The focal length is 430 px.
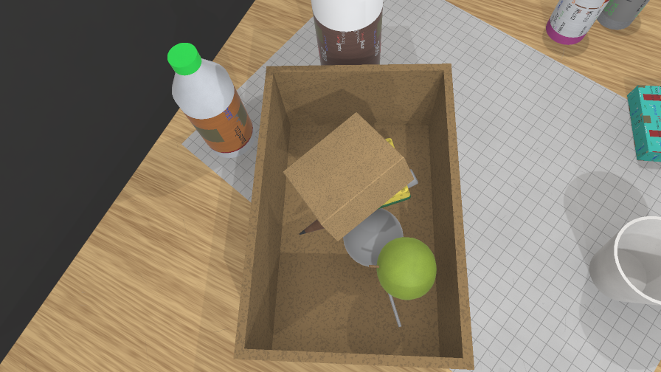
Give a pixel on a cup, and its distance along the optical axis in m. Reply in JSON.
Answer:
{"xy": [633, 263], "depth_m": 0.478}

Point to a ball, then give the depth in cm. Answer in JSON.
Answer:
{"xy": [372, 237], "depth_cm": 44.5}

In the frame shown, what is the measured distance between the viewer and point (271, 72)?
0.468m

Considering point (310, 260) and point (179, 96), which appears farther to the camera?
point (310, 260)

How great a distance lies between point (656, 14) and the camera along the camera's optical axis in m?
0.602

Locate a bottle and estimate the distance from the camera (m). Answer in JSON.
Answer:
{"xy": [210, 102], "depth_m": 0.456}

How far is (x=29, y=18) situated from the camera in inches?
19.25

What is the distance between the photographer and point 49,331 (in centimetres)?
50.3

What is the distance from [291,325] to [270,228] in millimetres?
116

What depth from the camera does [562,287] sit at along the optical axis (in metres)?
0.478

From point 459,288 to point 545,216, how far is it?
0.206m

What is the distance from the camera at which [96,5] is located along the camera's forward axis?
560mm

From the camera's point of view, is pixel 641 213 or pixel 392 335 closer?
pixel 392 335

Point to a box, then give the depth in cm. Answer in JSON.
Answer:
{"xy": [348, 176], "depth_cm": 39.0}

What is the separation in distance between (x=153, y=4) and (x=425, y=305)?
1.898 ft

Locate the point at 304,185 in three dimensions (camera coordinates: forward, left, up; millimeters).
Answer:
(405, 25, 0)

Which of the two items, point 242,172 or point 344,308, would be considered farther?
point 242,172

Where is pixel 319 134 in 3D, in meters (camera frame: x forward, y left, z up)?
(0.568, 0.015, 0.068)

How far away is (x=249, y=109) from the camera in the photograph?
0.594 meters

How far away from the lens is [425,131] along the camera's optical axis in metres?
0.558

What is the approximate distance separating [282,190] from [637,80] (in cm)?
48.9
